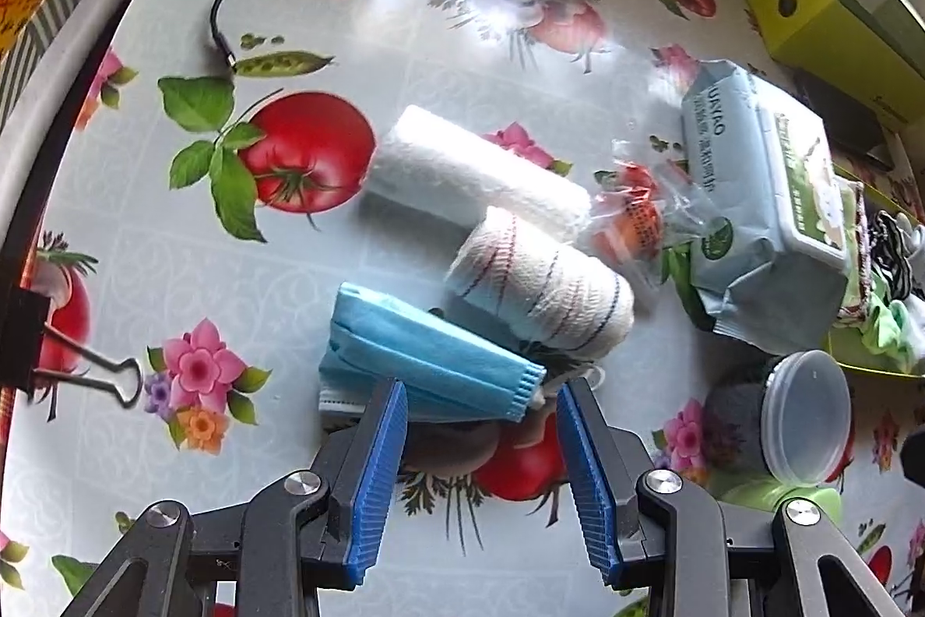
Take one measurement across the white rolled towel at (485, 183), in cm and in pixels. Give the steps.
Real size ≈ 10.6 cm
Endpoints: (378, 143), (595, 225)
Apparent size = √((595 - 378)² + (225 - 143)²) = 232 px
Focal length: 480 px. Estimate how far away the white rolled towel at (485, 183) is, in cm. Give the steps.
Distance from the camera = focal length × real size / apparent size = 480 × 10.6 / 232 = 21.9 cm
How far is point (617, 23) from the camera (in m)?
0.30
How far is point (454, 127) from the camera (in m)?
0.22
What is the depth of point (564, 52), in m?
0.27
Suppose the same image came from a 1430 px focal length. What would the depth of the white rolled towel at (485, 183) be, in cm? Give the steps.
Distance from the camera = focal length × real size / apparent size = 1430 × 10.6 / 232 = 65.3 cm
